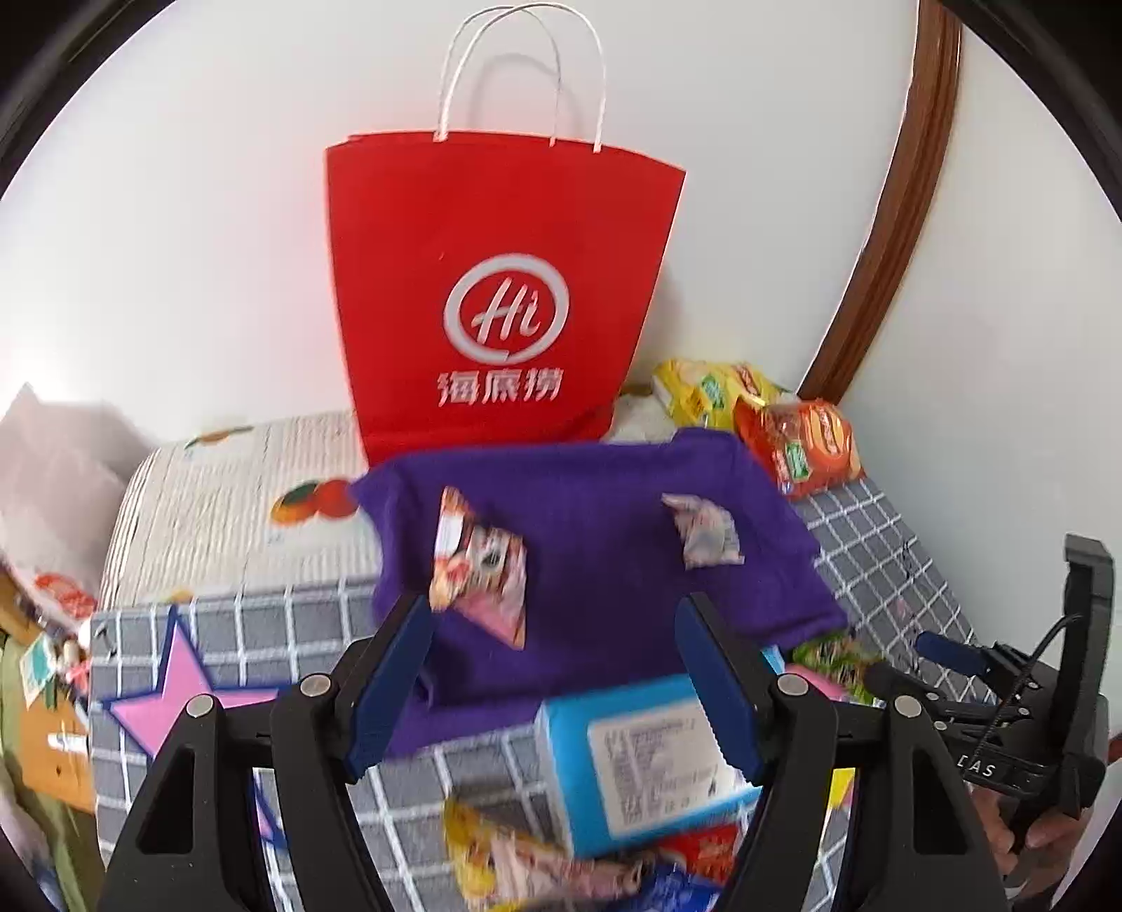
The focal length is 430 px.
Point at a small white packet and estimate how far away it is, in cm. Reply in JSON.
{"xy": [700, 530], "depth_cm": 33.2}
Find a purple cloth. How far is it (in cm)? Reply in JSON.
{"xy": [596, 534], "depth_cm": 34.3}
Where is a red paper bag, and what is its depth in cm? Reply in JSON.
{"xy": [501, 294], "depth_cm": 25.4}
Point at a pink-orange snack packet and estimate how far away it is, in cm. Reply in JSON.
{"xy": [480, 561], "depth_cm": 24.3}
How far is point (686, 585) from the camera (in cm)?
32.2
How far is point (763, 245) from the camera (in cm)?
41.7
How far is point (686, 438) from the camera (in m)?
0.41
